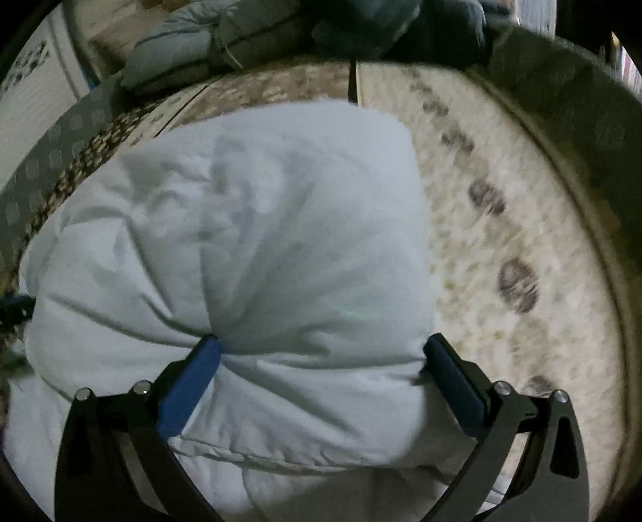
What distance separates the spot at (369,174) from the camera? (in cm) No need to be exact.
11 cm.
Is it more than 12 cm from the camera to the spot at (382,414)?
No.
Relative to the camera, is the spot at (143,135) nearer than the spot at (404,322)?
No.
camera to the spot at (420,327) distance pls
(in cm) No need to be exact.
10 cm.
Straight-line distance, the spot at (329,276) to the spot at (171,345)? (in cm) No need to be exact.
9 cm.
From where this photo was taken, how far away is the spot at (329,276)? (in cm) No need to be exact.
10 cm.
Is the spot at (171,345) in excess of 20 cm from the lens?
No.
